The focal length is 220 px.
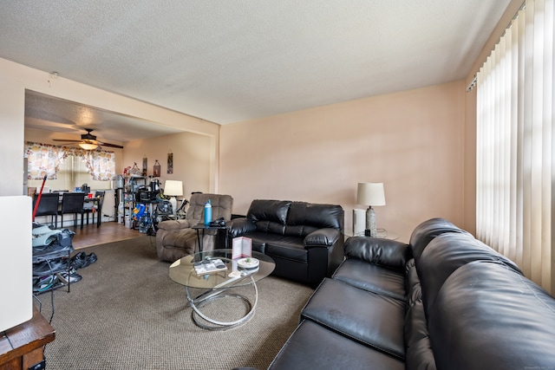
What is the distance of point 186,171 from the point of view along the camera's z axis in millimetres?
5504

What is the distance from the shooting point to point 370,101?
3.25 meters

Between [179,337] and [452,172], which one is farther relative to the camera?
[452,172]

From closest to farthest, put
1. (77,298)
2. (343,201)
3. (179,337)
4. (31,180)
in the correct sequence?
(179,337) < (77,298) < (343,201) < (31,180)

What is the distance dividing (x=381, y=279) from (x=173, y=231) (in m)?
2.81

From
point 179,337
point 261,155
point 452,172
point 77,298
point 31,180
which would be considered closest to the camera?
point 179,337

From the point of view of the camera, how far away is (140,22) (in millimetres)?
1755

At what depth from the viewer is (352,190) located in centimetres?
338

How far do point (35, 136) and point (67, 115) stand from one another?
2238mm

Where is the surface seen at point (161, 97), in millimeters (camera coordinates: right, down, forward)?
(-1770, -1339, 3334)

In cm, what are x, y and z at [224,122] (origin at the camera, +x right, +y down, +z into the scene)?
(-116, -136, 475)

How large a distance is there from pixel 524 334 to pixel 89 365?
2176 mm

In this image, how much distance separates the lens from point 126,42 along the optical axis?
2014 mm

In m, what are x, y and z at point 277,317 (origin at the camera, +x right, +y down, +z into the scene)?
(0.00, 1.18, 1.94)

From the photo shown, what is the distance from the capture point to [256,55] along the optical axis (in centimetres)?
221

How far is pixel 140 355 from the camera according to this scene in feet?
4.91

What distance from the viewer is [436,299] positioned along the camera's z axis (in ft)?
2.97

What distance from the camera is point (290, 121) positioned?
3.98 m

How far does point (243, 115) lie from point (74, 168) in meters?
5.32

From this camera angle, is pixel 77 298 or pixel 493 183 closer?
pixel 493 183

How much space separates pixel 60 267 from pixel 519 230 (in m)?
4.06

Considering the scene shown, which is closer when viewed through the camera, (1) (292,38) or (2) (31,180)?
(1) (292,38)

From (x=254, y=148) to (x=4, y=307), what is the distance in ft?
13.1
